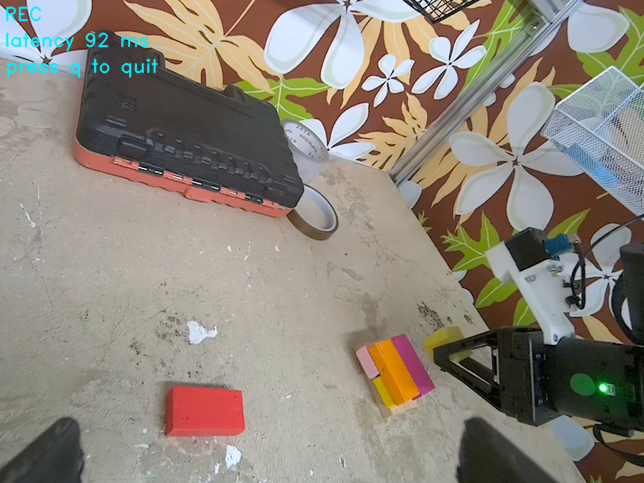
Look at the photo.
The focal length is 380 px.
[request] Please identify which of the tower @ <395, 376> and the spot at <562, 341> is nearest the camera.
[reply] The spot at <562, 341>
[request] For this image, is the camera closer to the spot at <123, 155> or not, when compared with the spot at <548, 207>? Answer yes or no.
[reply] Yes
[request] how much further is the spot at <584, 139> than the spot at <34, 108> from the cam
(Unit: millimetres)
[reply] 213 mm
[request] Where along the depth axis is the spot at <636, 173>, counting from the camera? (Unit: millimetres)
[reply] 564 mm
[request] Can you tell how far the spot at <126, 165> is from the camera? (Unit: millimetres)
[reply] 360 mm
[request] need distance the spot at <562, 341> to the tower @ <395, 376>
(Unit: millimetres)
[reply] 146 mm
